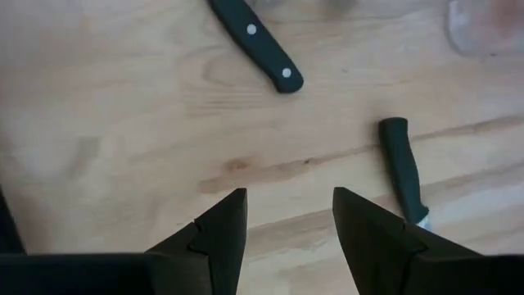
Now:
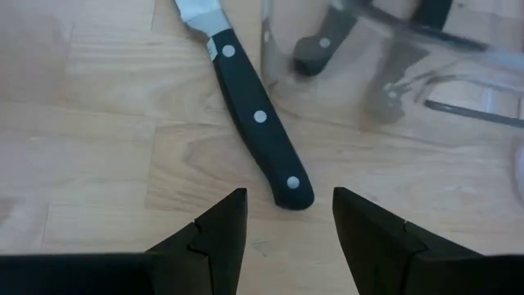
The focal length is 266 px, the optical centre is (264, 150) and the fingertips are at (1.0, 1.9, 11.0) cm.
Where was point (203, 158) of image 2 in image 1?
[217, 72]
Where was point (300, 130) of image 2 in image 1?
[282, 31]
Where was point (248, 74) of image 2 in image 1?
out of view
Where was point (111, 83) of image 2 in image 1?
[128, 32]
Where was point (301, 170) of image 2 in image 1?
[291, 62]
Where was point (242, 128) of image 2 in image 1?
[240, 41]
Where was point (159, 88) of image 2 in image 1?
[166, 26]
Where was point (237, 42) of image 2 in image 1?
out of view
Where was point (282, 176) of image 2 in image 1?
[278, 70]
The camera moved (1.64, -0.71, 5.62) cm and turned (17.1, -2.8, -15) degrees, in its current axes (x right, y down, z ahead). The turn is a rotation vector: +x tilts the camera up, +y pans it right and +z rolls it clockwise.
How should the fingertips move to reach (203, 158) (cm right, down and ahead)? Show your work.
Match in image 1: (217, 72)
Lens distortion: small
With the camera's turn undone = (217, 72) rotated by (-17.1, 2.8, 15) degrees = (243, 146)
Parallax in x = 243 - 203 = 40 px
Pixels from centre = 243 - 264 = -21 px
Depth = (focal length × move right - pixels from centre × move ahead) / parallax = (266 × 1.64 - (-21) × 5.62) / 40 = (436.24 - (-118.02)) / 40 = 554.26 / 40 = 13.9 cm
Right of the camera = (x - centre x) × depth / focal length = (203 - 264) × 13.9 / 266 = -3.2 cm
Down from the camera = (y - centre y) × depth / focal length = (158 - 150) × 13.9 / 266 = 0.4 cm
Offset = (right, down, depth) - fingertips = (-3.2, 0.4, 13.9) - (1.0, 1.9, 11.0) = (-4.2, -1.5, 2.9) cm
Between the fingers? no
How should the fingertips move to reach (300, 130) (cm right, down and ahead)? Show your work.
Match in image 1: (282, 31)
Lens distortion: small
With the camera's turn undone = (282, 31) rotated by (-17.1, 2.8, 15) degrees = (311, 126)
Parallax in x = 311 - 300 = 11 px
Pixels from centre = 311 - 264 = 47 px
Depth = (focal length × move right - pixels from centre × move ahead) / parallax = (266 × 1.64 - 47 × 5.62) / 11 = (436.24 - 264.14) / 11 = 172.1 / 11 = 15.6 cm
Right of the camera = (x - centre x) × depth / focal length = (300 - 264) × 15.6 / 266 = 2.1 cm
Down from the camera = (y - centre y) × depth / focal length = (130 - 150) × 15.6 / 266 = -1.2 cm
Offset = (right, down, depth) - fingertips = (2.1, -1.2, 15.6) - (1.0, 1.9, 11.0) = (1.1, -3.1, 4.6) cm
Between the fingers? no
